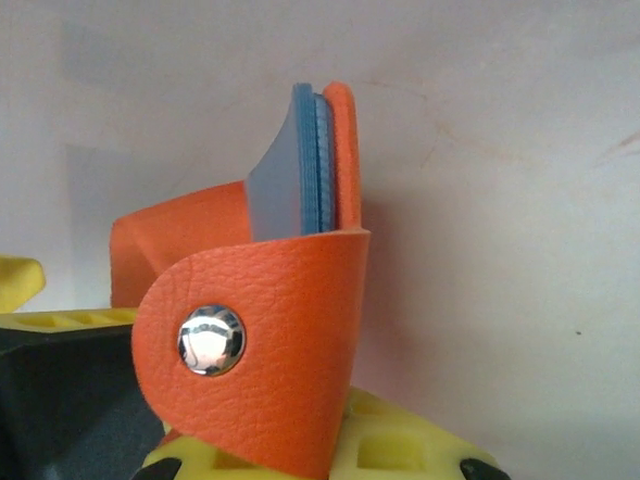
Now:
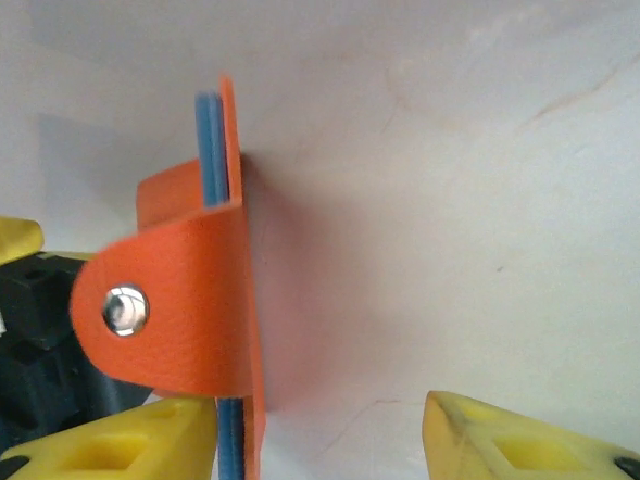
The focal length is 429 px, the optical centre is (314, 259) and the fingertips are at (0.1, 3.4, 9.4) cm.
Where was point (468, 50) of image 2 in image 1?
[523, 66]
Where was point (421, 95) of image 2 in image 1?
[466, 120]
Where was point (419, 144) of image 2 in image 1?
[468, 178]
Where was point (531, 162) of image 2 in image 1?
[618, 199]
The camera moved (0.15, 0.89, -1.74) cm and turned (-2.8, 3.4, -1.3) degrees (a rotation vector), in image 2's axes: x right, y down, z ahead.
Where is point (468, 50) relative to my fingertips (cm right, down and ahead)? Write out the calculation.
Same point in image 1: (523, 66)
Lens distortion: small
Without the rotation = (523, 66) rotated by (2.8, -3.4, 1.3) degrees = (501, 50)
Parallax in x = 501 - 468 = 33 px
Pixels from centre = 501 - 314 = 187 px
Depth = (focal length * move right - pixels from centre * move ahead) / parallax = (429 * 0.15 - 187 * (-1.74)) / 33 = (64.35 - (-325.38)) / 33 = 389.73 / 33 = 11.8 cm
Right of the camera = (x - centre x) * depth / focal length = (468 - 314) * 11.8 / 429 = 4.2 cm
Down from the camera = (y - centre y) * depth / focal length = (50 - 259) * 11.8 / 429 = -5.7 cm
From the fingertips = (right, down, depth) - fingertips = (4.2, -5.7, 11.8) - (0.1, 3.4, 9.4) = (4.1, -9.1, 2.4) cm
Between the fingers? no
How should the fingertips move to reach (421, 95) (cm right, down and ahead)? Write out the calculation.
Same point in image 1: (466, 120)
Lens distortion: small
Without the rotation = (466, 120) rotated by (2.8, -3.4, 1.3) degrees = (444, 103)
Parallax in x = 444 - 421 = 23 px
Pixels from centre = 444 - 314 = 130 px
Depth = (focal length * move right - pixels from centre * move ahead) / parallax = (429 * 0.15 - 130 * (-1.74)) / 23 = (64.35 - (-226.2)) / 23 = 290.55 / 23 = 12.6 cm
Right of the camera = (x - centre x) * depth / focal length = (421 - 314) * 12.6 / 429 = 3.1 cm
Down from the camera = (y - centre y) * depth / focal length = (95 - 259) * 12.6 / 429 = -4.8 cm
From the fingertips = (right, down, depth) - fingertips = (3.1, -4.8, 12.6) - (0.1, 3.4, 9.4) = (3.0, -8.2, 3.2) cm
Between the fingers? no
